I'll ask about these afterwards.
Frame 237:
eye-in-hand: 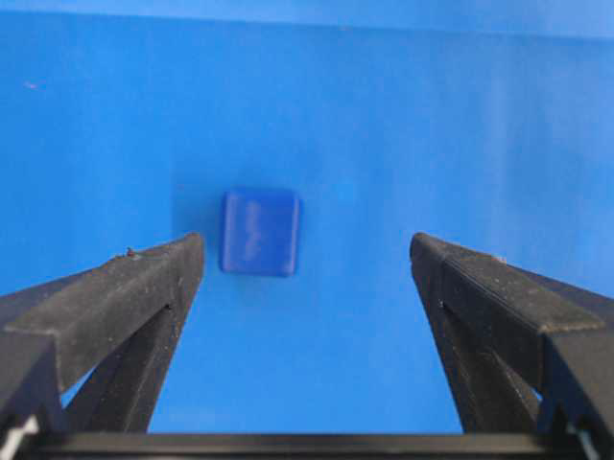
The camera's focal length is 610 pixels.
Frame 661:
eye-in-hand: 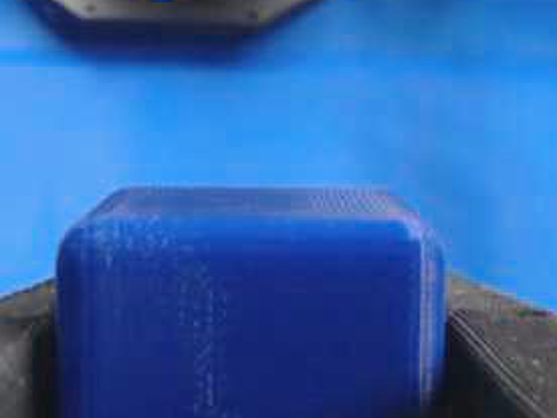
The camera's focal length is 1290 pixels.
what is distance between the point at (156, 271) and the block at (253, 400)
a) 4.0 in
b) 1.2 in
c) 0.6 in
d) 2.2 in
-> c
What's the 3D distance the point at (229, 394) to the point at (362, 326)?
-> 0.6 in
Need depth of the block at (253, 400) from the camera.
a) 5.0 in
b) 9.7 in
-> a
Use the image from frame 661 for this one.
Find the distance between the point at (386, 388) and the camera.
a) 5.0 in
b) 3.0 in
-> a
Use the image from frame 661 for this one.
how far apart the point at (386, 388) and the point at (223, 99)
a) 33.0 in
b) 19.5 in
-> b
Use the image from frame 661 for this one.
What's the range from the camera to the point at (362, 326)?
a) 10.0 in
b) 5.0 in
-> b
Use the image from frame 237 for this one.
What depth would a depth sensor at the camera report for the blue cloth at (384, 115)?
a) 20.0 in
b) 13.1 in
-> b
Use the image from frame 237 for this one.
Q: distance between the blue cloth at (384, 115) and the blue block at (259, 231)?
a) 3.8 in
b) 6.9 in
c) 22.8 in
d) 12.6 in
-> a
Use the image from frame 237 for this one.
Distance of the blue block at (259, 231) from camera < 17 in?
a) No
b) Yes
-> b
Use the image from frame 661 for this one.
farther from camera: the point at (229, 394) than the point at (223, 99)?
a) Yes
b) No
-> b
